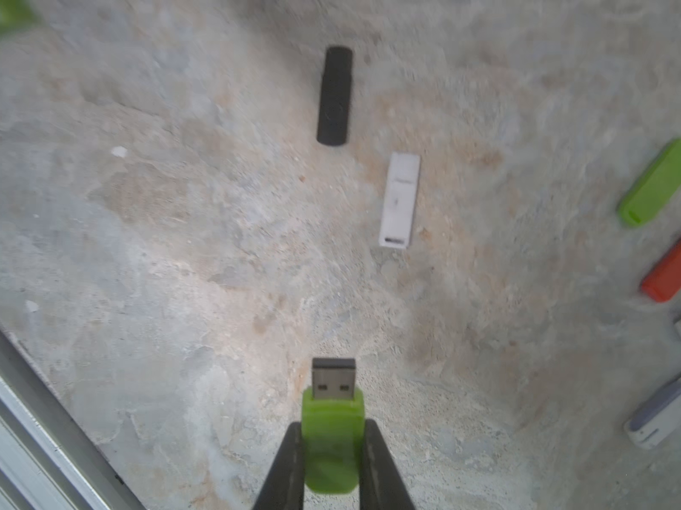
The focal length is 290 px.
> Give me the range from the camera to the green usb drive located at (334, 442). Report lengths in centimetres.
8.1
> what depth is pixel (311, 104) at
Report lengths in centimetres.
19.0
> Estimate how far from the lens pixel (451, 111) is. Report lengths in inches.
7.7
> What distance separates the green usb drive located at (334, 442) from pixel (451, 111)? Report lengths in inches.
7.6
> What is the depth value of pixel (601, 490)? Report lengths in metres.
0.201
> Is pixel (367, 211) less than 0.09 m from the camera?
no
